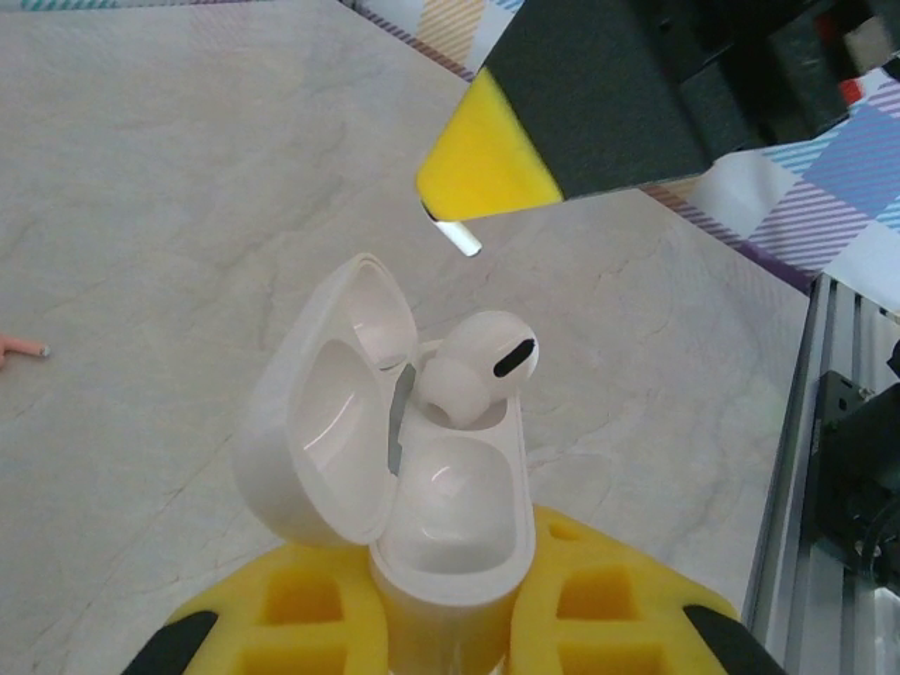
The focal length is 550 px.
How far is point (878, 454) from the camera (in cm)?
37.3
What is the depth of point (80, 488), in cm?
23.4
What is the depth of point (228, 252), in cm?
35.7
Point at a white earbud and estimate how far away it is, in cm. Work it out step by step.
Location: (485, 359)
Edges: (438, 407), (523, 322)
Apparent size = sqrt((523 - 438)^2 + (407 - 322)^2) = 120 px
True size: about 2.0 cm
Depth = focal length * true size / apparent size = 550 * 2.0 / 120 = 9.2 cm
